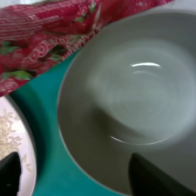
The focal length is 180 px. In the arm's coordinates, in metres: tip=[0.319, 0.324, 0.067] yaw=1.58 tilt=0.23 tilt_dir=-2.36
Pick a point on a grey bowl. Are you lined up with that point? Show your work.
Grey bowl: pixel (146, 92)
Spot straight below the gripper: (84, 124)
Offset right in the image ≈ 0.048 m
Offset up in the image ≈ 0.025 m
Image right, in the arm's axes = (cos(yaw), sin(yaw)) = (cos(1.58), sin(1.58)) = (-0.009, 1.000)
Image up, in the arm's axes = (-sin(yaw), cos(yaw)) = (-1.000, -0.009)
Move = offset right × image right + offset up × image up = 0.048 × (-0.009, 1.000) + 0.025 × (-1.000, -0.009) = (-0.025, 0.048) m
Goal = tip + move = (0.319, 0.324) + (-0.025, 0.048) = (0.294, 0.372) m
Length of the move = √((-0.025)² + 0.048²) = 0.054 m
Lined up (within 0.02 m)? 0.054 ≥ 0.02, so no
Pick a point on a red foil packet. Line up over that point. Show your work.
Red foil packet: pixel (43, 38)
Spot straight below the gripper: (84, 124)
Offset right in the image ≈ -0.021 m
Offset up in the image ≈ 0.064 m
Image right, in the arm's axes = (cos(yaw), sin(yaw)) = (cos(1.58), sin(1.58)) = (-0.009, 1.000)
Image up, in the arm's axes = (-sin(yaw), cos(yaw)) = (-1.000, -0.009)
Move = offset right × image right + offset up × image up = -0.021 × (-0.009, 1.000) + 0.064 × (-1.000, -0.009) = (-0.064, -0.022) m
Goal = tip + move = (0.319, 0.324) + (-0.064, -0.022) = (0.255, 0.302) m
Length of the move = √((-0.064)² + (-0.022)²) = 0.068 m
Lined up to begin with (within 0.02 m)? 0.068 ≥ 0.02, so no
